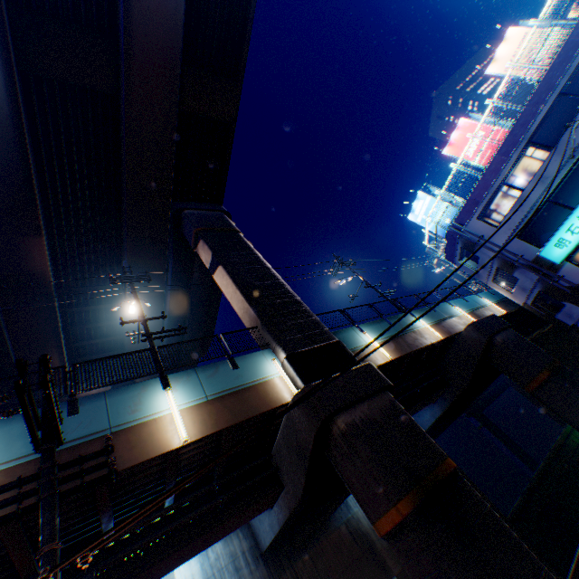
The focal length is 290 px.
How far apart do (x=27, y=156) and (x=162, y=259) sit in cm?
884

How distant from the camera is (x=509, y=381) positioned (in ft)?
147

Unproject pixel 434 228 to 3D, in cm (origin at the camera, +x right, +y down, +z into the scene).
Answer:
(1302, -547, 2595)

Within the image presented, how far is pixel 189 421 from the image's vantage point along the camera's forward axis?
898 centimetres

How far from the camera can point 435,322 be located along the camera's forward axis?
18.7 metres

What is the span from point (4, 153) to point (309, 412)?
17940 millimetres

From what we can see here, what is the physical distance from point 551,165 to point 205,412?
2408cm

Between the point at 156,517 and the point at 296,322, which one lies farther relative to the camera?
the point at 296,322

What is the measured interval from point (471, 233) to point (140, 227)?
23.6 m

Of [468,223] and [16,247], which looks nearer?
[16,247]

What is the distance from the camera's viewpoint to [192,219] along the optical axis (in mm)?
19297

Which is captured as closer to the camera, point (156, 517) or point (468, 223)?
point (156, 517)

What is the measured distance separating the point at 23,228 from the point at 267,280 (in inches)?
528

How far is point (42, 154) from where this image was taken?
50.4 feet

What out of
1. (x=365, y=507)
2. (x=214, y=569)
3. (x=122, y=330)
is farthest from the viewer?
(x=122, y=330)

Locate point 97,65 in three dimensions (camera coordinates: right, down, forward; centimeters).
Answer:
(-952, -1109, 1434)

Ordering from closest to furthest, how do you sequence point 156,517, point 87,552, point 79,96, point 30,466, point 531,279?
point 87,552, point 30,466, point 156,517, point 79,96, point 531,279

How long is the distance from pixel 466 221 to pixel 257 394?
2107 centimetres

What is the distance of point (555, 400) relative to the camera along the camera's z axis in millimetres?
15688

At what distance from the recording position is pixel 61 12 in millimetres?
12930

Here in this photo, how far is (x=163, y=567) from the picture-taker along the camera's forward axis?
9367 mm

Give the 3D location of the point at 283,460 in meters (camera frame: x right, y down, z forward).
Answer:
(-0.23, 6.65, 11.29)

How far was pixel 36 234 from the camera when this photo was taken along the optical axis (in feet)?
52.7
